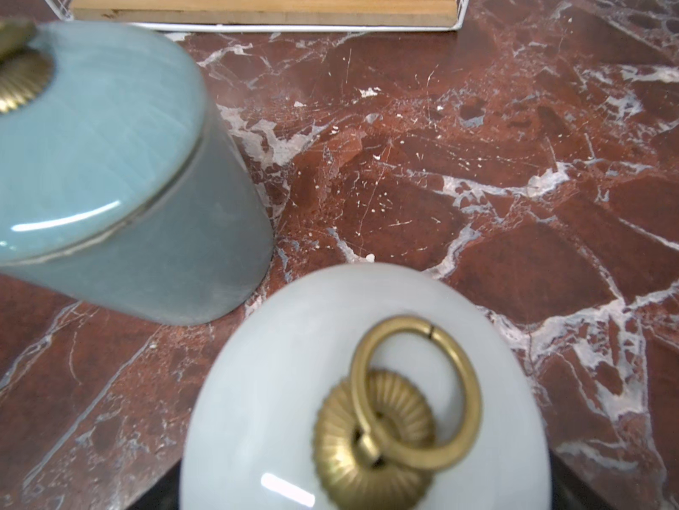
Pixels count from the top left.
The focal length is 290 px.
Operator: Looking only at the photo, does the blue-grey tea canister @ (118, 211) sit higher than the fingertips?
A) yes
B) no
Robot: A
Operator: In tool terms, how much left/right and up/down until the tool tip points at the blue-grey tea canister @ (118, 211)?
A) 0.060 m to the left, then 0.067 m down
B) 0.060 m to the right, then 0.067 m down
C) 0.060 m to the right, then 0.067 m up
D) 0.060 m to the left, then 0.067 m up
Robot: D
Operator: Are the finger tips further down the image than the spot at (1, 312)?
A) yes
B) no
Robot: A
